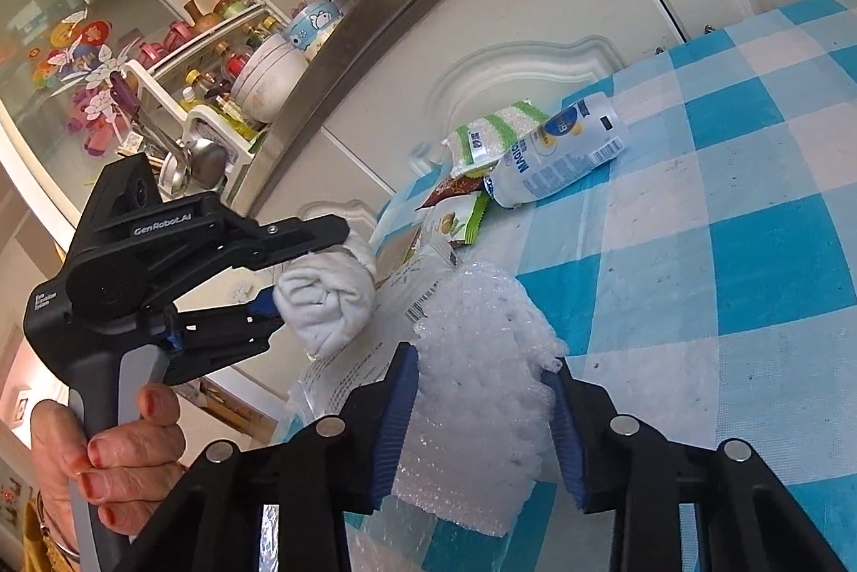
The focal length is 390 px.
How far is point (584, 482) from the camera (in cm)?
6.7
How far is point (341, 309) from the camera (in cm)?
14.2
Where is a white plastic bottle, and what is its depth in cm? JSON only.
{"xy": [586, 134], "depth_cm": 20.8}
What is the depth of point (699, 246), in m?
0.147
